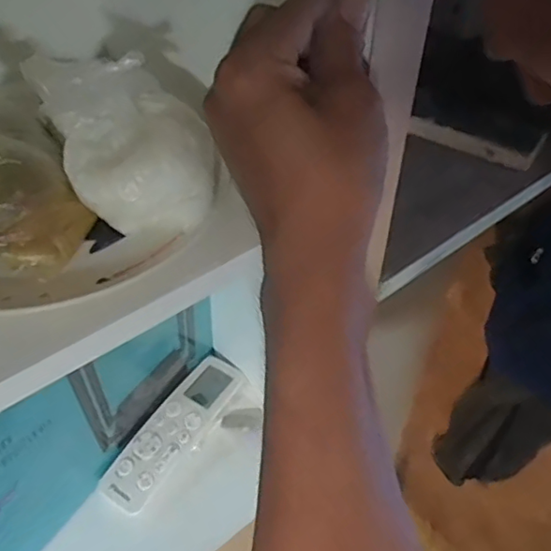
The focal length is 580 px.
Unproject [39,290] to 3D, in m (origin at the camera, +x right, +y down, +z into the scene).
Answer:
(-0.117, 0.007, 0.289)

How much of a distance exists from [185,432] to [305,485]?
0.361 m

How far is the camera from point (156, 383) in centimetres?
58.2

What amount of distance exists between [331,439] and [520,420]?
4.729 feet

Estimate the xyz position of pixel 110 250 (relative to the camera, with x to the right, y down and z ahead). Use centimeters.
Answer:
(-8.9, -1.3, 31.3)

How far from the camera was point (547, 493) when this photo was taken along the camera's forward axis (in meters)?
1.587

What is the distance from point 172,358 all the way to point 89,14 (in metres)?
0.324

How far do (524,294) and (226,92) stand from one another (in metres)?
1.013

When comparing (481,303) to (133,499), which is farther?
(481,303)

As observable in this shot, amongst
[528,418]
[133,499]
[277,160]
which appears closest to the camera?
[277,160]

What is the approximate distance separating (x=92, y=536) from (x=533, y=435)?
1275 millimetres

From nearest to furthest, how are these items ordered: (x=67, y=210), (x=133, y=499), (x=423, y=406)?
(x=67, y=210) < (x=133, y=499) < (x=423, y=406)

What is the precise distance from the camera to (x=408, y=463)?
2.174 meters

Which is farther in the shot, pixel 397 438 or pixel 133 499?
pixel 397 438

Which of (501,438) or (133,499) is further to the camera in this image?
(501,438)

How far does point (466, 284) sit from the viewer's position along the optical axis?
4.932ft

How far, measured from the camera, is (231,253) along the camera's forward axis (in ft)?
1.075

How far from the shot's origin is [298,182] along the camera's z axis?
231 mm

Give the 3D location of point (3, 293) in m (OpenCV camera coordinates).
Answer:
(-0.134, 0.009, 0.286)

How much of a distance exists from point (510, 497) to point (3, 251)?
1747 mm

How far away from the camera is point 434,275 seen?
5.035 feet

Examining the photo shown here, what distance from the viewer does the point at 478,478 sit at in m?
1.718

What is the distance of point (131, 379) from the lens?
0.616m
